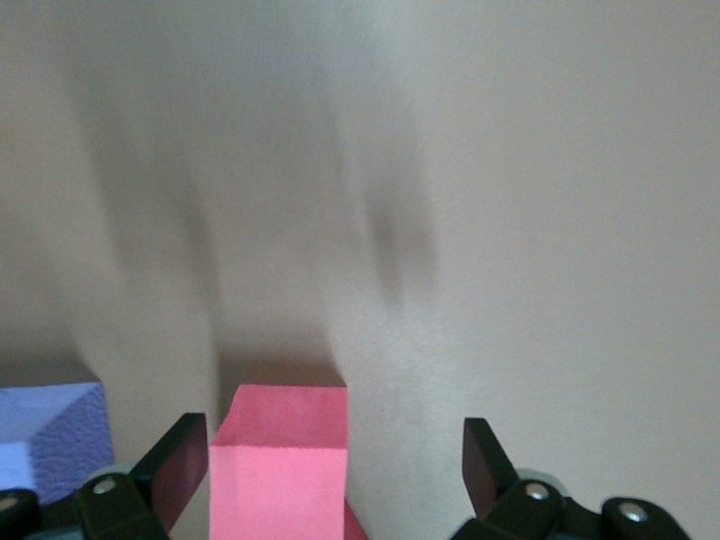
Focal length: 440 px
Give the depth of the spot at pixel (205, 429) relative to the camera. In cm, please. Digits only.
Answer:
14.9
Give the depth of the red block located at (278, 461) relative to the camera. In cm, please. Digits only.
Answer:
17.3
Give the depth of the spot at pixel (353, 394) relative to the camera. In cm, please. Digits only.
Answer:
24.1
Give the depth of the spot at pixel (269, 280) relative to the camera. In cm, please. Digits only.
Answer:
22.8
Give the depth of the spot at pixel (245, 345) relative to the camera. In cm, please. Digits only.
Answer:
23.4
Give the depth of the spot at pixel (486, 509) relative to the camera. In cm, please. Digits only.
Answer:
11.8
